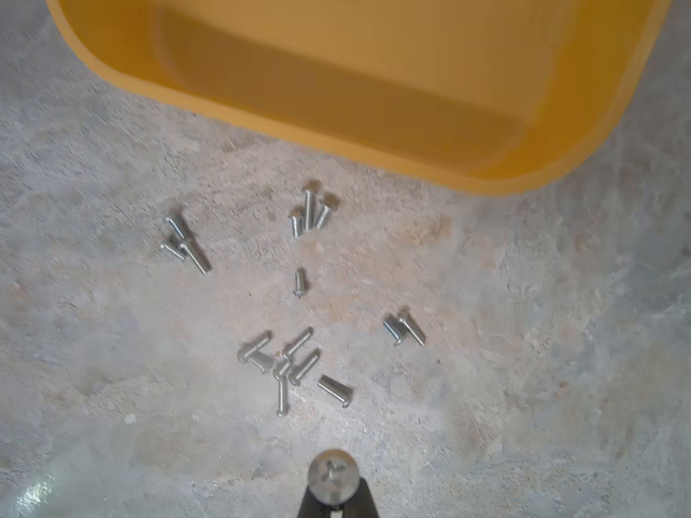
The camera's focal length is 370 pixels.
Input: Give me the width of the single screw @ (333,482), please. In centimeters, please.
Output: 1.2 centimeters
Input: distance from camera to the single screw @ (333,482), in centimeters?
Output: It's about 8.5 centimeters away.
